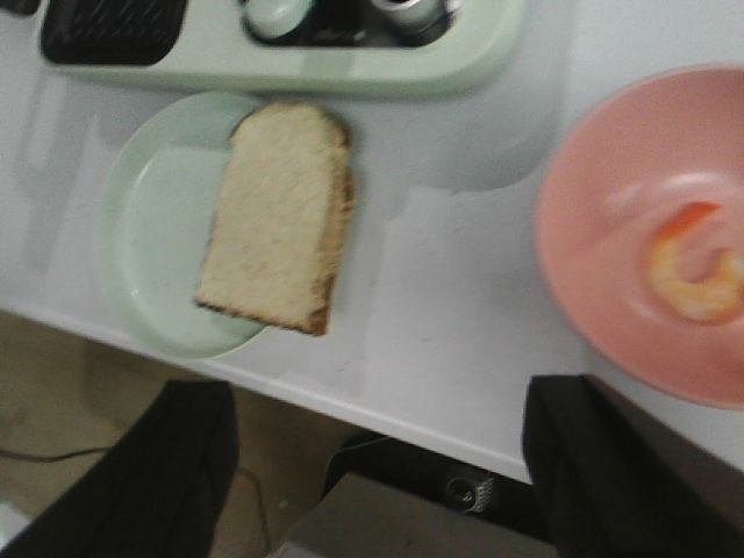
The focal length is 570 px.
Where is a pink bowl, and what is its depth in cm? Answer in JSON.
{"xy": [659, 148], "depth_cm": 26.4}
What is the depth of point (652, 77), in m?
0.243
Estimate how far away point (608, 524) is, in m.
0.077
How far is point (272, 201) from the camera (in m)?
0.349
